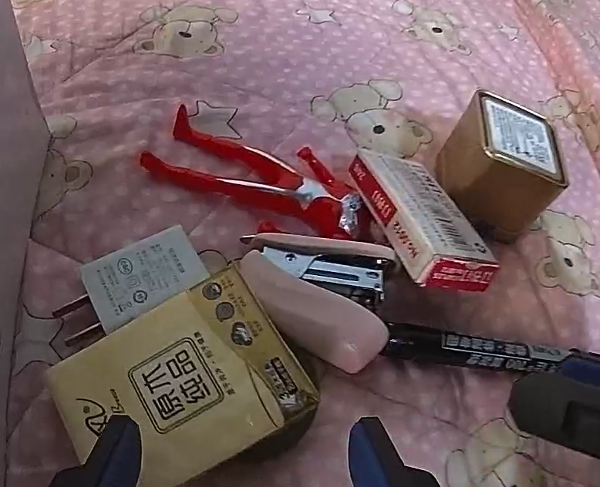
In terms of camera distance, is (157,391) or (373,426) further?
(157,391)

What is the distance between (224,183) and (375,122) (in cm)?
9.6

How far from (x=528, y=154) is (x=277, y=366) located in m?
0.145

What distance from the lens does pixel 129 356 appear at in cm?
13.5

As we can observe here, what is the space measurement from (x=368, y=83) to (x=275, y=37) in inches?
2.46

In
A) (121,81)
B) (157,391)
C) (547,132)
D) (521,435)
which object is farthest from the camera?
(121,81)

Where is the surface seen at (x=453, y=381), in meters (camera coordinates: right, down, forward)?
(0.064, 0.055, 0.182)

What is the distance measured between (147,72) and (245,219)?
107mm

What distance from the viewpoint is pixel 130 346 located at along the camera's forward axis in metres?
0.137

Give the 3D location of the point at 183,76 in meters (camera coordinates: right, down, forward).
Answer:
(-0.060, -0.091, 0.237)

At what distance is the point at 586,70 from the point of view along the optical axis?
11.69 inches

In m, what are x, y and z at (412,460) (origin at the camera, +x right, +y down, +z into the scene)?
(0.044, 0.080, 0.162)

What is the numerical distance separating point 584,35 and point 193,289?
18.72 inches

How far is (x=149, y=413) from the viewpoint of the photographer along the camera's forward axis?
0.127m

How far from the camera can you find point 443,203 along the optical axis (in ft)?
0.646

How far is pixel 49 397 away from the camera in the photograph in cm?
14.5

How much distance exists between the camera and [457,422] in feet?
0.569

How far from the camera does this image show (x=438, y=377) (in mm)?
181

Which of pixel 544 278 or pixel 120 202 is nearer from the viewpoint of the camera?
pixel 120 202

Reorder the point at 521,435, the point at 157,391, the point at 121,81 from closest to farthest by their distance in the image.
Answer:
the point at 157,391 → the point at 521,435 → the point at 121,81

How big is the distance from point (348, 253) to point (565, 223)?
153 mm

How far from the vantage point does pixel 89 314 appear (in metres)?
0.164
